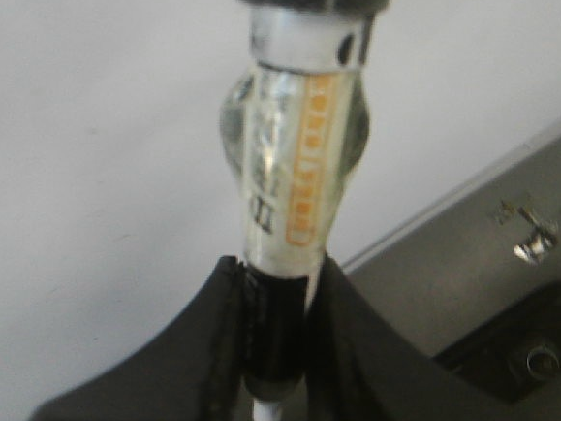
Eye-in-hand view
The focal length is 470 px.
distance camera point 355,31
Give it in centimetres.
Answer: 6.6 cm.
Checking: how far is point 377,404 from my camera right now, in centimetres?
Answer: 6.5 cm.
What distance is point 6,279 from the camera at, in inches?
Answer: 9.8 in.
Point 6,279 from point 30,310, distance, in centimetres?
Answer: 2.9 cm.
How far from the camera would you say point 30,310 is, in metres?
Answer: 0.271 m.
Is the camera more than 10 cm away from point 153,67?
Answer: Yep.
